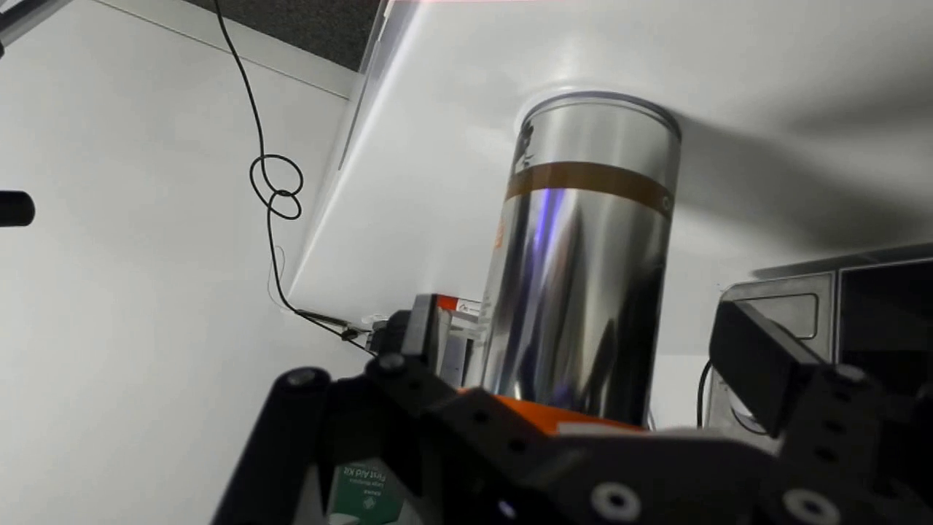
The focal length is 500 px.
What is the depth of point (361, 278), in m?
0.748
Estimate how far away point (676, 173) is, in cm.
21.3
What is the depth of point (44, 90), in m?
1.470
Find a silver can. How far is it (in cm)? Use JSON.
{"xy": [583, 277], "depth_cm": 18.3}
